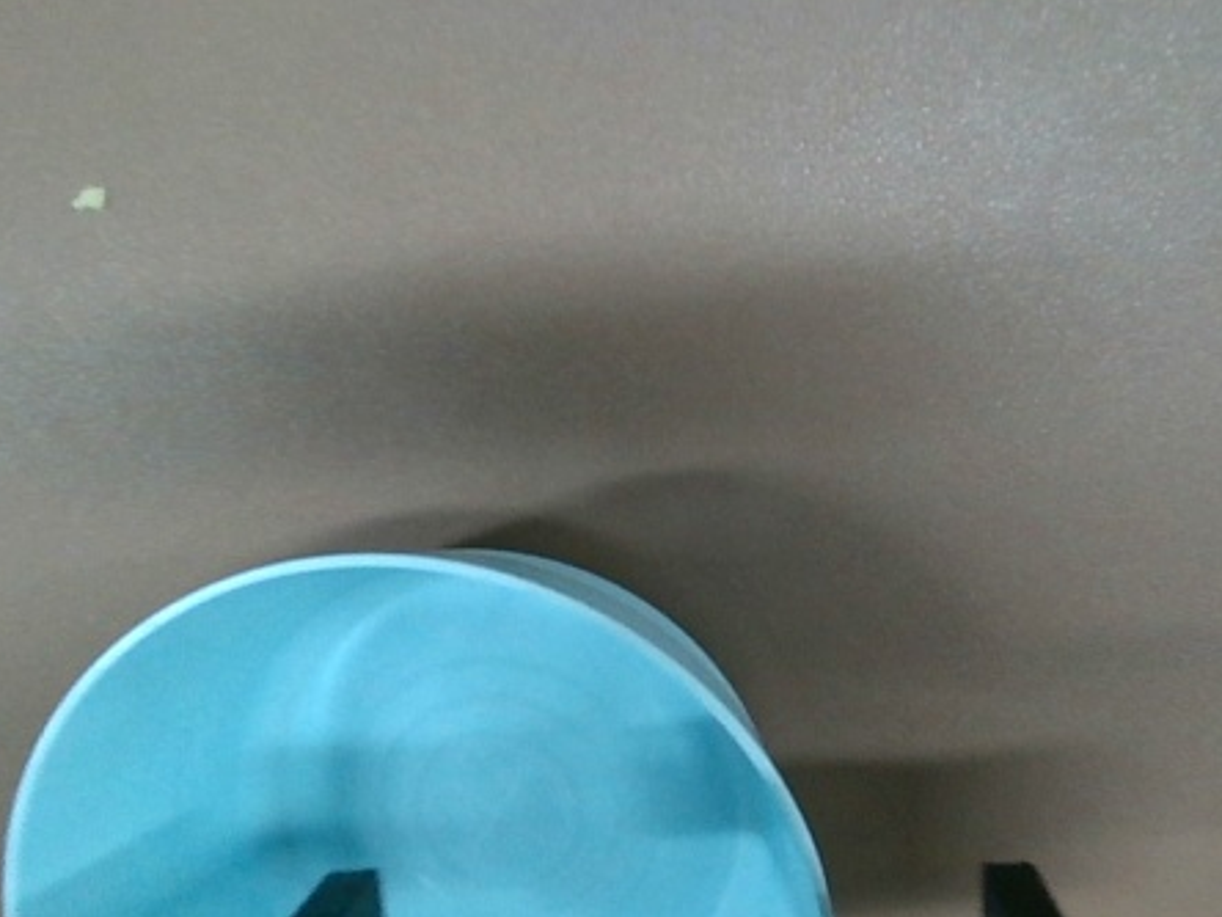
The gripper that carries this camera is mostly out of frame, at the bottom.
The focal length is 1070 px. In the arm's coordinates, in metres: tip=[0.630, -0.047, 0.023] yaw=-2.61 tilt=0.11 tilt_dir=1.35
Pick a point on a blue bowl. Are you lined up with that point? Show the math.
Blue bowl: pixel (422, 877)
Spot straight below the gripper: (705, 811)
Error right in the picture ≈ -0.053 m
Error up in the picture ≈ -0.013 m
Picture right, in the arm's axes = (cos(yaw), sin(yaw)) = (cos(-2.61), sin(-2.61)) = (-0.862, -0.507)
Picture up, in the arm's axes = (-sin(yaw), cos(yaw)) = (0.507, -0.862)
Move = error right × picture right + error up × picture up = -0.053 × (-0.862, -0.507) + (-0.013) × (0.507, -0.862) = (0.039, 0.038) m
Goal = tip + move = (0.630, -0.047) + (0.039, 0.038) = (0.669, -0.009) m
Distance to move = √(0.039² + 0.038²) = 0.054 m
Lined up (within 0.02 m)? 0.054 ≥ 0.02, so no
